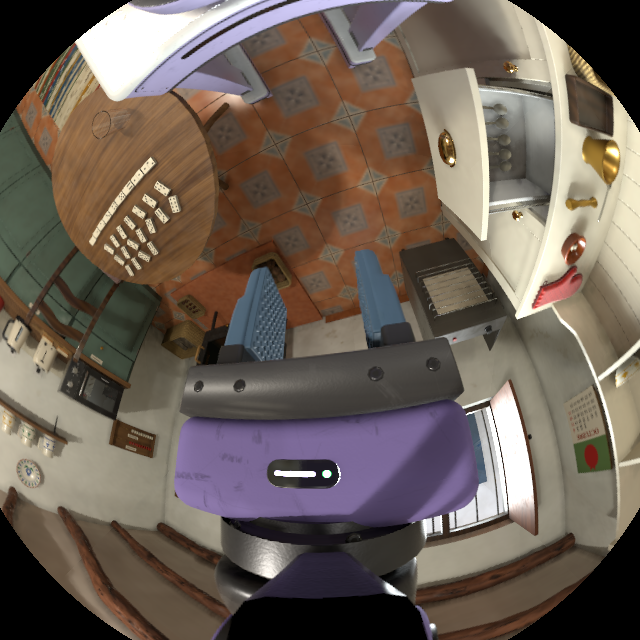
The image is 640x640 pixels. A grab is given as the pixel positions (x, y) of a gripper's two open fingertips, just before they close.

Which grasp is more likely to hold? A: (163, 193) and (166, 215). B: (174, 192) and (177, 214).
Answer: B

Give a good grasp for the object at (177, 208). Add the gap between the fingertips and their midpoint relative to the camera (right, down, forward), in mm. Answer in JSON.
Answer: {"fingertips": [[167, 210], [183, 195]], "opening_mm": 73, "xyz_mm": [-385, -311, 449]}

